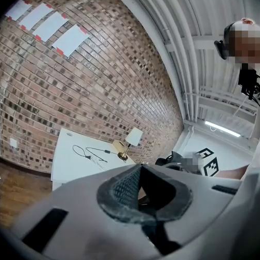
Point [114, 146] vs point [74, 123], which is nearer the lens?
Point [74, 123] is closest.
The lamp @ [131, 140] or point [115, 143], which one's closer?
The lamp @ [131, 140] is nearer the lens.
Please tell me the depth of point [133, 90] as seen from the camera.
Roughly 99.3 cm from the viewpoint.
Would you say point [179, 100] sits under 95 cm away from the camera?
Nope
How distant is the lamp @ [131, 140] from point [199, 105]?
I get 236.4 cm.
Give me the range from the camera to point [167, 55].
That's 101.1 cm.
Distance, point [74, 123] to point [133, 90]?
roughly 82.0 cm
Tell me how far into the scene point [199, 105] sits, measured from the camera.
I'd estimate 172.0 cm.
